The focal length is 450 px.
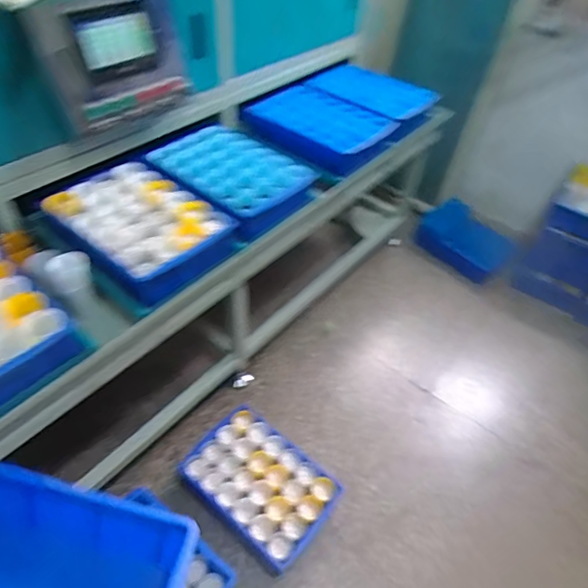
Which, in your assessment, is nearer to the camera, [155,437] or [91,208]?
[91,208]

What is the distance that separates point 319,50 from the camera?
1.646m

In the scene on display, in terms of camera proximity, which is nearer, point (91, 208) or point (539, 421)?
point (91, 208)

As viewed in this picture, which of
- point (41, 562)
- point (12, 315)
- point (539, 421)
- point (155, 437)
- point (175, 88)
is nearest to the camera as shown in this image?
point (41, 562)

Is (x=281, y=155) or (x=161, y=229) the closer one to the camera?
(x=161, y=229)

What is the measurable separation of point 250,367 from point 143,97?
3.012ft

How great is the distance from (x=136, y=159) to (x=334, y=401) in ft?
3.246

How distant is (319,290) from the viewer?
165.2cm

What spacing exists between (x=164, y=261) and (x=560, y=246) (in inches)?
63.22

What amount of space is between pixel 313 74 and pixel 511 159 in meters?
0.899

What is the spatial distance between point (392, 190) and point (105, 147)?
45.37 inches

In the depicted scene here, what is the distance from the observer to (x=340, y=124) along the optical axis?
1.394m

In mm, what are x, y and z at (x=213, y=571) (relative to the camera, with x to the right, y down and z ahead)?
(-195, 672, 1087)

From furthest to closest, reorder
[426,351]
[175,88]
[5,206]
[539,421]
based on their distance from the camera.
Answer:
1. [426,351]
2. [539,421]
3. [175,88]
4. [5,206]

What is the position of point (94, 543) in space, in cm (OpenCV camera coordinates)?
(-24.2, 30.3, 54.5)

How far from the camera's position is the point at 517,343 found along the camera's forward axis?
5.724ft

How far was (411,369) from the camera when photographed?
1643 millimetres

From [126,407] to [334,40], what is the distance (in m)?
1.514

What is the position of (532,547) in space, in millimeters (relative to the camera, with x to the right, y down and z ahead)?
(657, 699, 1237)

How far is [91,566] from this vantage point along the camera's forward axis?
542 mm

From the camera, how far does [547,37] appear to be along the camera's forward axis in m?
1.649

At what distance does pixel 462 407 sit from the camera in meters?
1.540

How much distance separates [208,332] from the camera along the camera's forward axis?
4.767 ft
